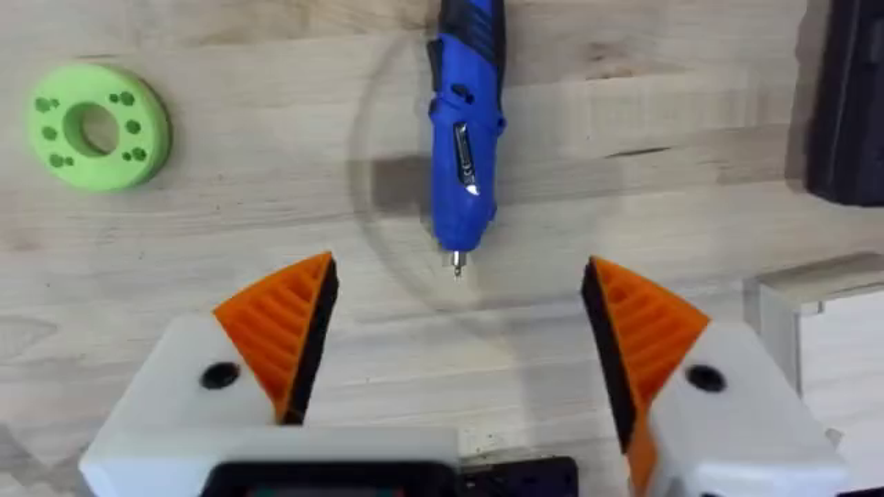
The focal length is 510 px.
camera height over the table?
Around 39.5cm.

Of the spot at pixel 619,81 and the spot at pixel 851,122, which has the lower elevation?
The spot at pixel 619,81.

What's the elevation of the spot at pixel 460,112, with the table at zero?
Around 4.1cm.

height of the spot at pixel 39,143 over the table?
Around 2.0cm.

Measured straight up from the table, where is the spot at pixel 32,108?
Around 2.0cm.

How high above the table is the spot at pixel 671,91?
Around 0.0cm.

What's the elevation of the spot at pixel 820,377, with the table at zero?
Around 5.2cm.

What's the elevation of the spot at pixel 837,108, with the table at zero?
Around 3.2cm.

